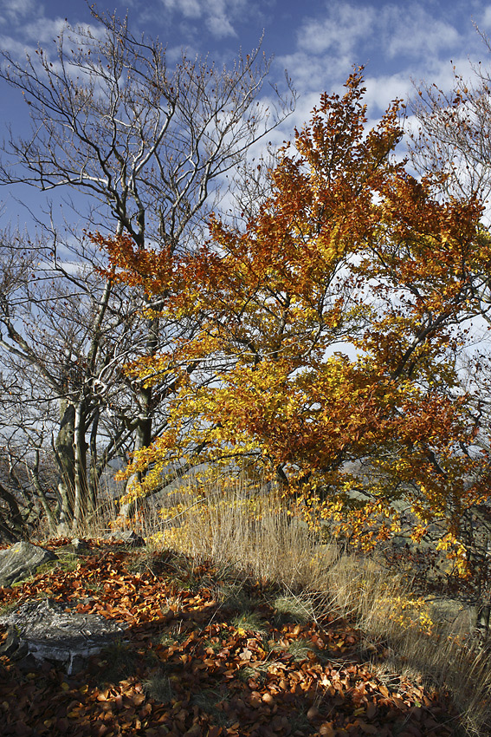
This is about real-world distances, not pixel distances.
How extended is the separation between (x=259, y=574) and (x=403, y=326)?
21.4ft

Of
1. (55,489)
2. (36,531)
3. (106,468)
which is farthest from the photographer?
(106,468)

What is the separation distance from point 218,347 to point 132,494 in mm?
3409

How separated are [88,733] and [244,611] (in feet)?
5.74

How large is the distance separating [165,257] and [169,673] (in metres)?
7.81

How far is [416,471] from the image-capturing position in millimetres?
7625

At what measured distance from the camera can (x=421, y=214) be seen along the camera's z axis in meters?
8.95

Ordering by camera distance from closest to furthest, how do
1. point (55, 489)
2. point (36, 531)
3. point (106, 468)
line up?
point (36, 531) < point (55, 489) < point (106, 468)

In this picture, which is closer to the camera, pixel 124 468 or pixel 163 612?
pixel 163 612

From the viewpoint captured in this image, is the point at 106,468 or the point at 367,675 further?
the point at 106,468

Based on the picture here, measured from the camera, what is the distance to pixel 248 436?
795 cm

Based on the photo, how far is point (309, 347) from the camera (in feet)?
29.7

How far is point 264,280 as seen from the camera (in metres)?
9.34

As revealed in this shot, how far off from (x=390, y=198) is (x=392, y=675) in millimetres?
8683

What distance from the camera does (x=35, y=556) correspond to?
16.0 ft

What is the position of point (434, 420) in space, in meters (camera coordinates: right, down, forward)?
(3.10, 0.86, 7.32)

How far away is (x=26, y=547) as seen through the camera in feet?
16.4

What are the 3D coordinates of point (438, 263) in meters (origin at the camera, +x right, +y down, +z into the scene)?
(3.92, -2.13, 9.05)

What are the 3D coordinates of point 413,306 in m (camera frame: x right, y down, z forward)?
(3.62, -1.33, 9.61)

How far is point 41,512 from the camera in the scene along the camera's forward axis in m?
12.1

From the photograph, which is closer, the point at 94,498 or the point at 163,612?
the point at 163,612

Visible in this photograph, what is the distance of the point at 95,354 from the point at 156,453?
8.26 feet

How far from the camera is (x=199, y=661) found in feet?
11.3
